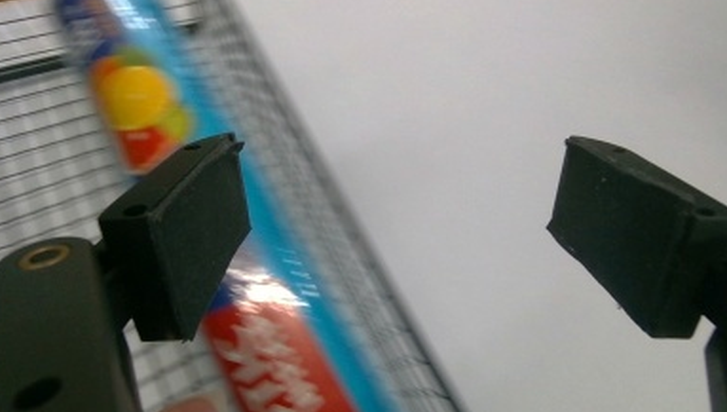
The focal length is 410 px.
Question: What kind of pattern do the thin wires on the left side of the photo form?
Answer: A grid or mesh

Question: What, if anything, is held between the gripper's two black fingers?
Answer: Nothing

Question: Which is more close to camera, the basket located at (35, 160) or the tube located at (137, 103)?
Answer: The tube.

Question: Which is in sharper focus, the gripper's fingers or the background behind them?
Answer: The gripper's fingers are sharper, while the background is blurry.

